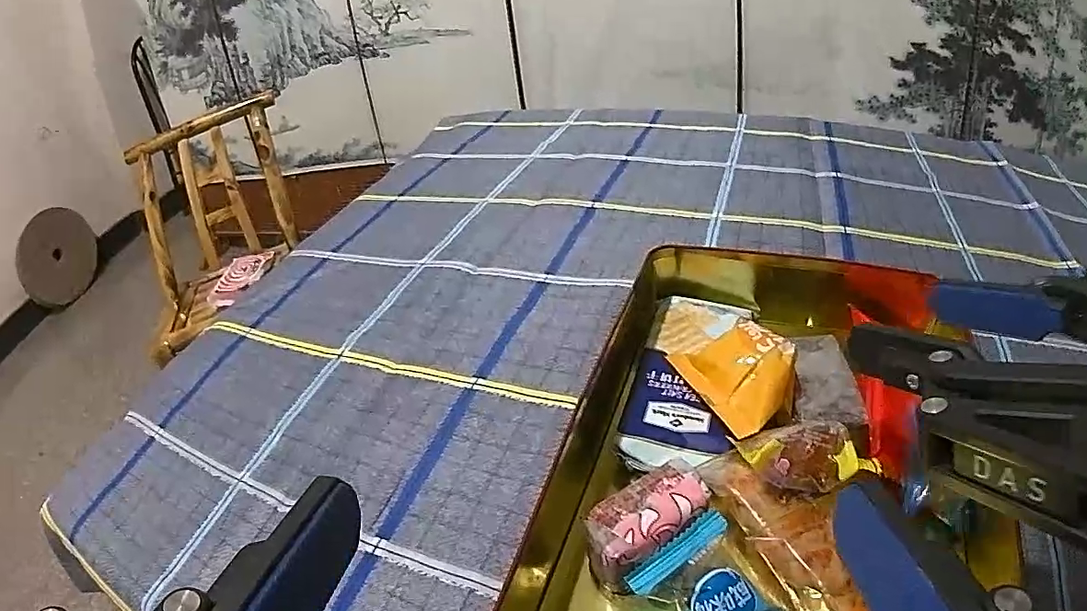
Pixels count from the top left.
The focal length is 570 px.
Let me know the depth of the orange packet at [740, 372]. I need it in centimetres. About 24.0 centimetres
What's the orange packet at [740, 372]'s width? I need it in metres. About 0.044 metres
